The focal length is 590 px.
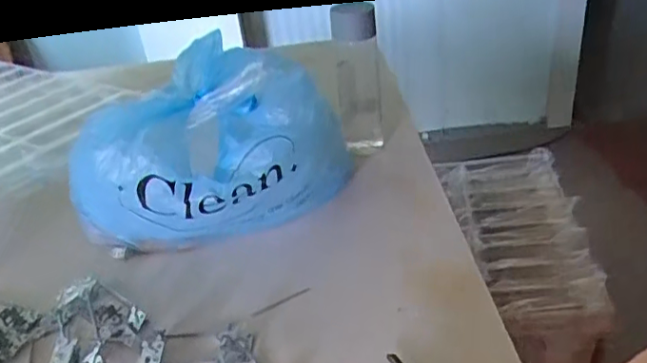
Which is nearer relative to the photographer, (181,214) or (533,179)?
(181,214)

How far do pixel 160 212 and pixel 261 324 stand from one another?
155 mm

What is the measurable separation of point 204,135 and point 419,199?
0.29 m

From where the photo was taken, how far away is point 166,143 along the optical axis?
0.60m

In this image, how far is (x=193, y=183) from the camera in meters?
0.59

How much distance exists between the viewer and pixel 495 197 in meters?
1.21

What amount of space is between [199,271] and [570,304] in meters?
0.56

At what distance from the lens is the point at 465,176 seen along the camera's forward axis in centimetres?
128.4

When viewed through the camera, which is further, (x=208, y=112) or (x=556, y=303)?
(x=556, y=303)

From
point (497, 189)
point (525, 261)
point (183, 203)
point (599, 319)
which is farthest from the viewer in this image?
point (497, 189)

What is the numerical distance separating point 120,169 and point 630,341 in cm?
78.1

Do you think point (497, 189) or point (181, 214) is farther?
point (497, 189)

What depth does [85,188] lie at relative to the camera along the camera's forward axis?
0.64 meters

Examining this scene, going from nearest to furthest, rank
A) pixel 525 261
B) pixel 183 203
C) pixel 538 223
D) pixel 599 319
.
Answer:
pixel 183 203
pixel 599 319
pixel 525 261
pixel 538 223

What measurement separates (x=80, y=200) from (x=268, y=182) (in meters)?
0.22

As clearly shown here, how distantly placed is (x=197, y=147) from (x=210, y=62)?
14.7 centimetres

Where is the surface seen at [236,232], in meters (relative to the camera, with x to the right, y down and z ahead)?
(-0.097, 0.057, 0.657)

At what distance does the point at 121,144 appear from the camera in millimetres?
607

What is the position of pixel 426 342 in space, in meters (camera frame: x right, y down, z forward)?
(0.094, 0.146, 0.536)

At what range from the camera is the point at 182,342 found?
54.8 cm

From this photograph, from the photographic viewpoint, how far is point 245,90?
640mm

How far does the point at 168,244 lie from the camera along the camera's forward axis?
2.193ft

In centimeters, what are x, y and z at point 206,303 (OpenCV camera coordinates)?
(-13.8, 14.5, 70.1)
